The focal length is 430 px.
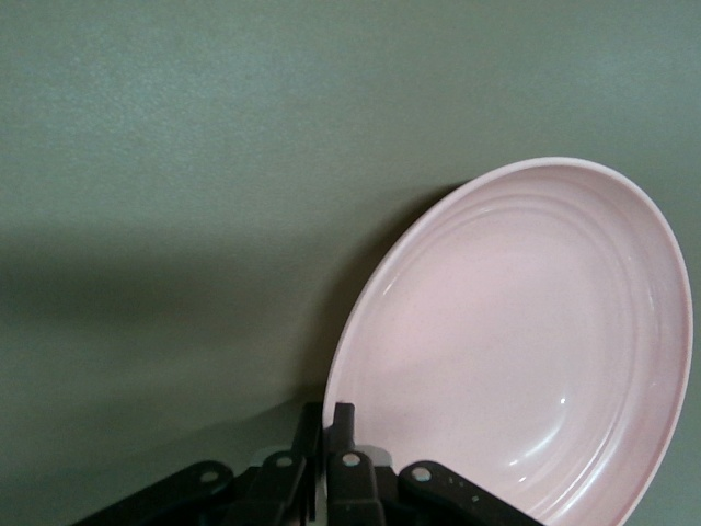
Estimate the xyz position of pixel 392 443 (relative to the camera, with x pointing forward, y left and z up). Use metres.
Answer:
(0.171, -0.016, -0.071)

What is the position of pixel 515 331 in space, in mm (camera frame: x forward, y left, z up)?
(188, -72, -28)

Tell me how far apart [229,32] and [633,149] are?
204 mm

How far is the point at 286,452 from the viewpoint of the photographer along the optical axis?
4.76 inches

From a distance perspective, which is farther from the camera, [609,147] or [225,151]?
[609,147]

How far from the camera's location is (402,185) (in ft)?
0.552

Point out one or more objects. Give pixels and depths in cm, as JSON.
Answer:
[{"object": "pink plate", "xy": [514, 351], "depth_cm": 19.0}]

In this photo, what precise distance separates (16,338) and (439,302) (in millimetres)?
142

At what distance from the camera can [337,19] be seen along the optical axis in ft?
0.486

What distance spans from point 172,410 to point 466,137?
0.505 ft

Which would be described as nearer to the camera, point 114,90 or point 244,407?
point 114,90

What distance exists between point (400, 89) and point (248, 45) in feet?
0.189

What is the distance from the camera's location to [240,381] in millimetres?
154

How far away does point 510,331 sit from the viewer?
187mm

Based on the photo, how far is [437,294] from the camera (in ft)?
0.552

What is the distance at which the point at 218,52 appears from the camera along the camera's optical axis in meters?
0.135

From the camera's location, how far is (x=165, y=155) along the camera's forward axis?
13.3 cm

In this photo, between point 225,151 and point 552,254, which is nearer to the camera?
point 225,151
